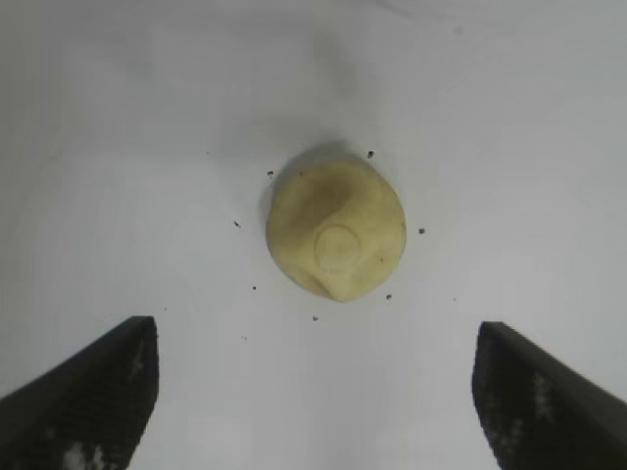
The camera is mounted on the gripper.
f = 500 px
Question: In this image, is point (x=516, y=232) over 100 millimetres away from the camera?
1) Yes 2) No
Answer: 1)

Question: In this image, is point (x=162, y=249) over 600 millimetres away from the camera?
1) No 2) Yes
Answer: 1)

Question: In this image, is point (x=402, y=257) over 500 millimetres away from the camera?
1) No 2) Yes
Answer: 1)

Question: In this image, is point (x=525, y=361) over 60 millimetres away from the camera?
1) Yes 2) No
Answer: 1)

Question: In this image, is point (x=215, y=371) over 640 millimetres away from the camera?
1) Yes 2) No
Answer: 2)

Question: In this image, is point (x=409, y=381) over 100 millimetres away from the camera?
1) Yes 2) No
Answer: 1)

